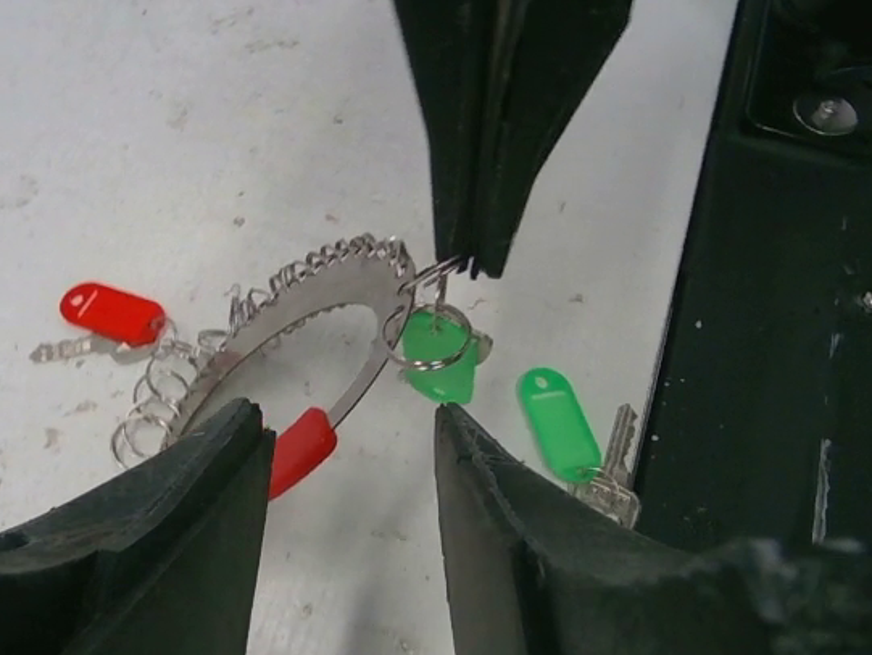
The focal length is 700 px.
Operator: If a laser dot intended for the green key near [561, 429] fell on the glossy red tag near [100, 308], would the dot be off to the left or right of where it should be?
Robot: left
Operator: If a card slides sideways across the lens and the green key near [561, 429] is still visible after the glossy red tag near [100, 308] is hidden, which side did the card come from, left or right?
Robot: left
